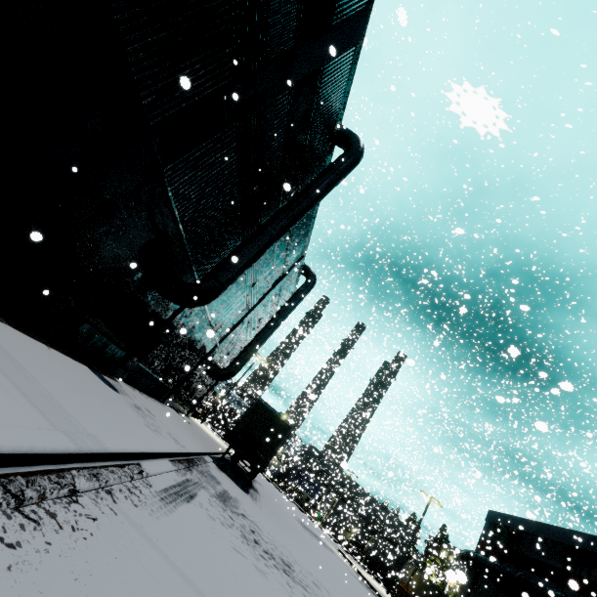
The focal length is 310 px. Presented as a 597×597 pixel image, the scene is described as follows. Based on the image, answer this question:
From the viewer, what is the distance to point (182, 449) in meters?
9.85

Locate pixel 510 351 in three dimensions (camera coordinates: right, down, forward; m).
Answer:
(3.10, 0.78, 4.63)

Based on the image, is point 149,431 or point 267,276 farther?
point 267,276

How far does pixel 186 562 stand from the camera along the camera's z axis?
4.30m

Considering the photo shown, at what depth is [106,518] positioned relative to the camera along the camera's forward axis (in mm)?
3656

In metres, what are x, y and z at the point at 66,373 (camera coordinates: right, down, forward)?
(-5.19, 1.68, 6.87)

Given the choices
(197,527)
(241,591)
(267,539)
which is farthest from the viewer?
(267,539)

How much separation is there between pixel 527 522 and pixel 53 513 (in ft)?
108

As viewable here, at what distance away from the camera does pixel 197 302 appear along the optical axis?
11.4 meters

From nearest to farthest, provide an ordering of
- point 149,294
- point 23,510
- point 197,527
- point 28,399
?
point 23,510 < point 28,399 < point 197,527 < point 149,294

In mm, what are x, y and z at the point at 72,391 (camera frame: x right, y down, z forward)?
(-4456, 1832, 6056)

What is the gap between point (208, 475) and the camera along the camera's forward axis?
11782 millimetres

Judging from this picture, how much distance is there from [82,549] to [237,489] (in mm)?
13772

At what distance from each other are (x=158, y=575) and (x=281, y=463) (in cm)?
7383

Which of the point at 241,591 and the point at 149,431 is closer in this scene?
the point at 241,591

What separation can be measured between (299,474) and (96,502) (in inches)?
2629

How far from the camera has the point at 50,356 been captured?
709 centimetres

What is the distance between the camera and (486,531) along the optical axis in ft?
88.8

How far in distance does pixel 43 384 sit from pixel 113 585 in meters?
3.55

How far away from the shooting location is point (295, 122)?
12699 millimetres

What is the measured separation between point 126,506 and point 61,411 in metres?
1.69

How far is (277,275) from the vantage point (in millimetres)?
23729
